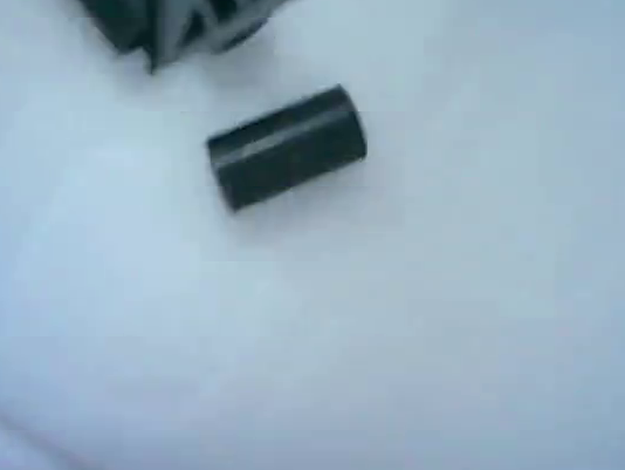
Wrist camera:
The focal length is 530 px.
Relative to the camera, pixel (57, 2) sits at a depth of 0.272 m.
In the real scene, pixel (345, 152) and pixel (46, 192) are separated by 0.156 m, point to point.
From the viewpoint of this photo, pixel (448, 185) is 0.294 m away.
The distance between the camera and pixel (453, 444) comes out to 0.295 m.
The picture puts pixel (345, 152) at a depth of 0.251 m.
